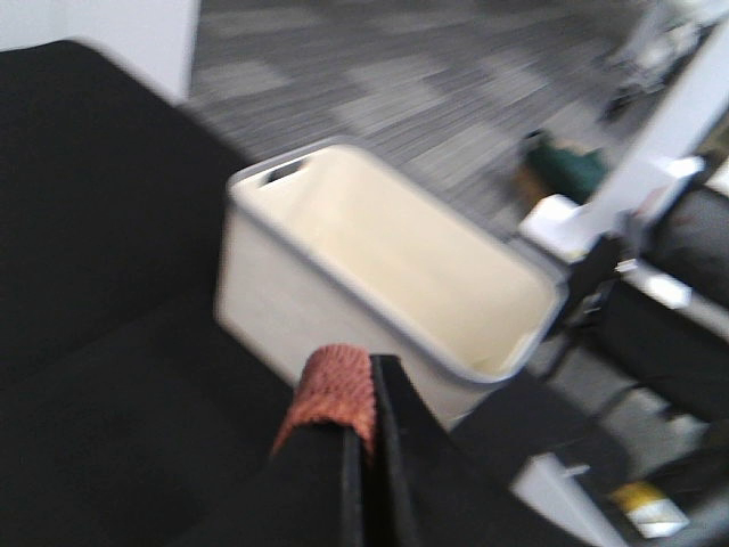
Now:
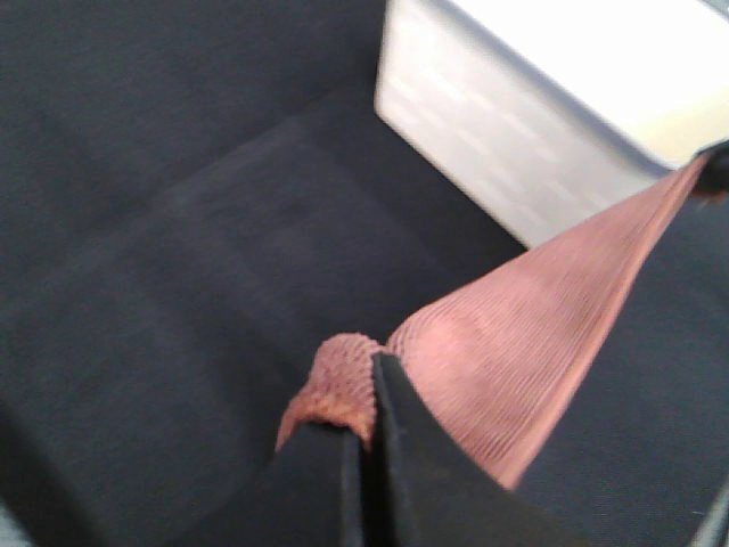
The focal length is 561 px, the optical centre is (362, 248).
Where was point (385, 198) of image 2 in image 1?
[220, 407]
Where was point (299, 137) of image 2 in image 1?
[131, 346]
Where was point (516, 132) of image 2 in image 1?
[342, 342]
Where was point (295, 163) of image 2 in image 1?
[124, 374]
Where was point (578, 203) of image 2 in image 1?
hidden
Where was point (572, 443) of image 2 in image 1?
out of view
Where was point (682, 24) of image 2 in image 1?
[470, 249]
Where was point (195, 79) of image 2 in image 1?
[20, 289]
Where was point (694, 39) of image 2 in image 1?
[480, 261]
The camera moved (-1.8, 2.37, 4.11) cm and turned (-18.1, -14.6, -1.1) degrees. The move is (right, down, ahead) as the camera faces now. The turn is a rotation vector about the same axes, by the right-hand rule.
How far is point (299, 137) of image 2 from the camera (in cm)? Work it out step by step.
Match in image 1: (131, 346)
Lens distortion: small
Without the rotation = (131, 346) rotated by (18.1, 14.6, 1.1) degrees = (287, 163)
Parallax in y = 163 - 137 = 26 px
Pixels from centre = 163 - 248 = -85 px
Depth = (focal length * move down - pixels from centre * move ahead) / parallax = (561 * 2.37 - (-85) * 4.11) / 26 = (1329.57 - (-349.35)) / 26 = 1678.92 / 26 = 64.6 cm
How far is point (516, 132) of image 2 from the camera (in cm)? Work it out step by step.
Match in image 1: (342, 342)
Lens distortion: small
Without the rotation = (342, 342) rotated by (18.1, 14.6, 1.1) degrees = (488, 163)
Parallax in y = 163 - 132 = 31 px
Pixels from centre = 163 - 248 = -85 px
Depth = (focal length * move down - pixels from centre * move ahead) / parallax = (561 * 2.37 - (-85) * 4.11) / 31 = (1329.57 - (-349.35)) / 31 = 1678.92 / 31 = 54.2 cm
